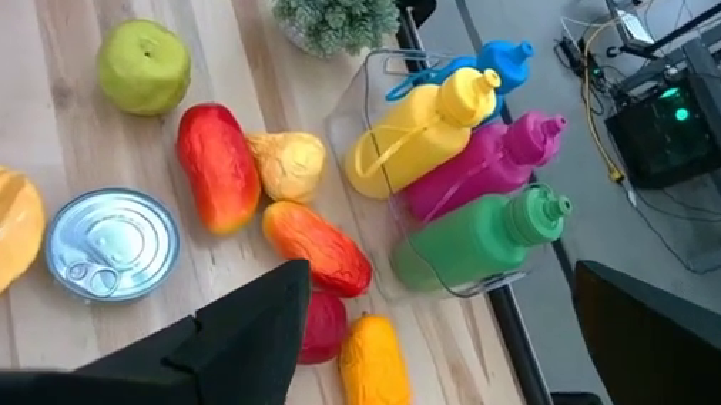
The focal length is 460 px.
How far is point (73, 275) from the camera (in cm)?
31.5
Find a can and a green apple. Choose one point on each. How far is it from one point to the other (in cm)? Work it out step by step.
Can: at (111, 240), depth ≈ 33.4 cm
Green apple: at (144, 56), depth ≈ 36.4 cm
Gap across the image ≈ 14.3 cm
Depth gap = 36.4 - 33.4 = 3.0 cm
Straight-line distance = √(gap across the image² + depth gap²) = √(14.3² + 3.0²) = 14.6 cm
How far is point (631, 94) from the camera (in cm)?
296.7
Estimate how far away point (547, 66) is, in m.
2.646
